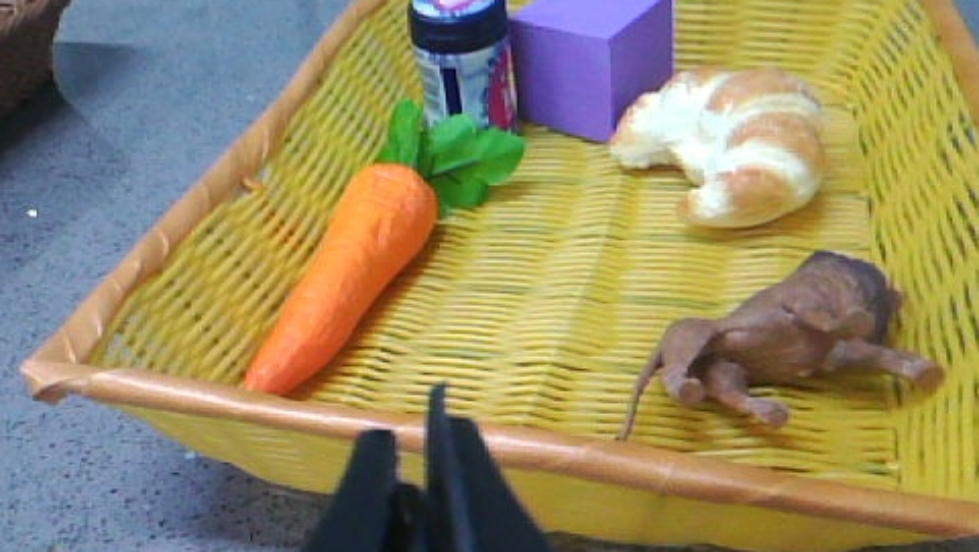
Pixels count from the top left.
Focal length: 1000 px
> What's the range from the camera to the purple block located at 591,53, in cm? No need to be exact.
Somewhere near 48cm.
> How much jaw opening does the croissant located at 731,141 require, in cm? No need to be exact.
It measures about 10cm.
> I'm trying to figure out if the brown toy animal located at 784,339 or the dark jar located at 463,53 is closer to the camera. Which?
The brown toy animal, by the look of it.
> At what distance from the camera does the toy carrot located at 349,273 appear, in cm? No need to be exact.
Roughly 38cm from the viewpoint.
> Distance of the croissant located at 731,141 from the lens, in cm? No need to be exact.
Maybe 43cm.
